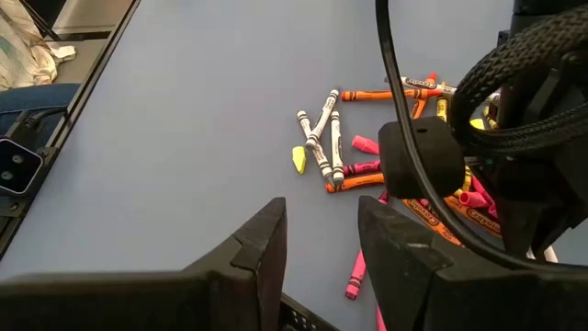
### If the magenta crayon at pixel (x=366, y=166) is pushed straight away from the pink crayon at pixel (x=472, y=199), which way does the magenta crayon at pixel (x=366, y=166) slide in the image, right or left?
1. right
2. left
2

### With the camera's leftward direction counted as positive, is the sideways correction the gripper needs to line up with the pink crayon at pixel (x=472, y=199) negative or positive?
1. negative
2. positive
1

